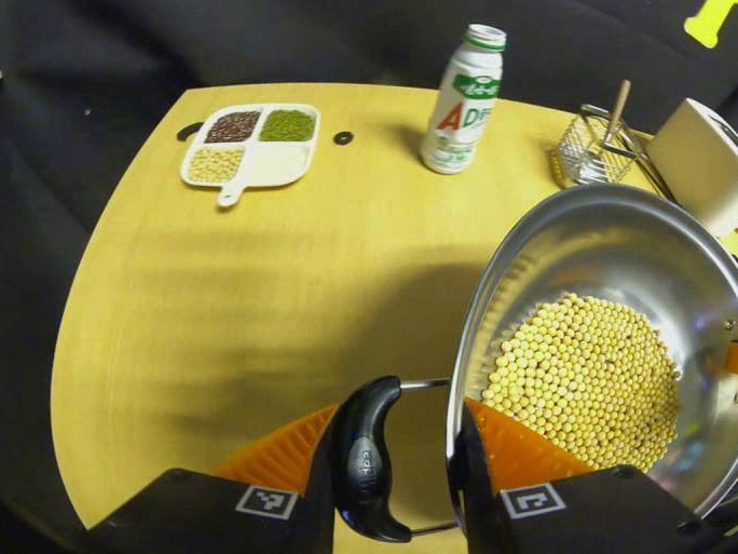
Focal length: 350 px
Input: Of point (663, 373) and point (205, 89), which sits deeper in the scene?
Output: point (205, 89)
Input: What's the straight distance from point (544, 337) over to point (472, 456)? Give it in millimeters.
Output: 142 mm
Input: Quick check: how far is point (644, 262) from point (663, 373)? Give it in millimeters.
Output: 109 mm
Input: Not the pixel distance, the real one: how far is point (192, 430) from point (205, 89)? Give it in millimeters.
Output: 582 mm
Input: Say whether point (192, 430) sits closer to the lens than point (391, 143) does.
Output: yes
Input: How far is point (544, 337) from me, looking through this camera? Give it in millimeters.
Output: 207 mm
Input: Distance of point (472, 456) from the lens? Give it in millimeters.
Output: 94 mm
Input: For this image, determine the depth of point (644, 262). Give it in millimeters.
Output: 200 mm
